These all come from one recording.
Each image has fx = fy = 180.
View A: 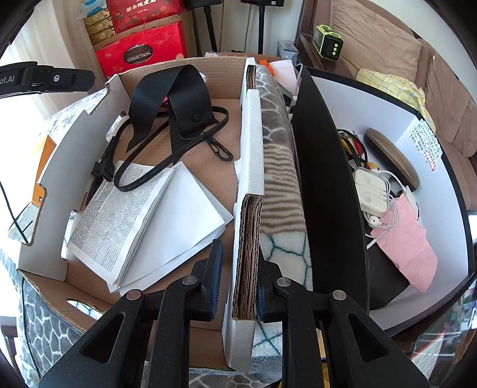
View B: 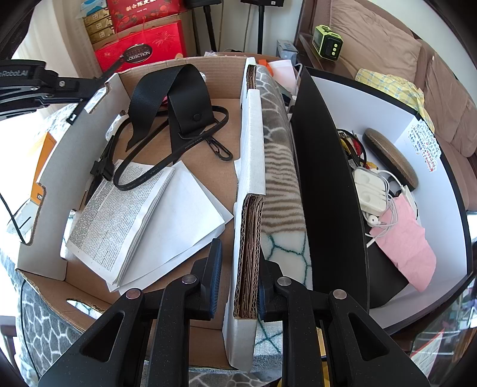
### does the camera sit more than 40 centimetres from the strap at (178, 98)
nope

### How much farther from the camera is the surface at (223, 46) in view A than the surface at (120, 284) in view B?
62.7 centimetres

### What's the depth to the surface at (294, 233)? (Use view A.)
13.7 centimetres

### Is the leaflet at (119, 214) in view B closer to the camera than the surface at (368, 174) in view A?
yep

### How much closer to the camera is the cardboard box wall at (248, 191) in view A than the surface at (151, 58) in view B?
37.1 centimetres

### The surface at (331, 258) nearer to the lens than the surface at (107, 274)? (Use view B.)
nope

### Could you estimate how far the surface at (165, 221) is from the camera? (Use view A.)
12.8 centimetres

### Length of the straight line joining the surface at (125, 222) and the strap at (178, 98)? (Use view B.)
12.7 centimetres

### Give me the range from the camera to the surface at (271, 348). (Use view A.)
9.6 centimetres

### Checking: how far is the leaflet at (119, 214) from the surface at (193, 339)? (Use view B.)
10.9 centimetres

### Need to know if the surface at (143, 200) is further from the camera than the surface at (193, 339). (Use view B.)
yep

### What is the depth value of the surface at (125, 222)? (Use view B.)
12.0 centimetres

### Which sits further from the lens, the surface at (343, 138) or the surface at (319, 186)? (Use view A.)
the surface at (343, 138)

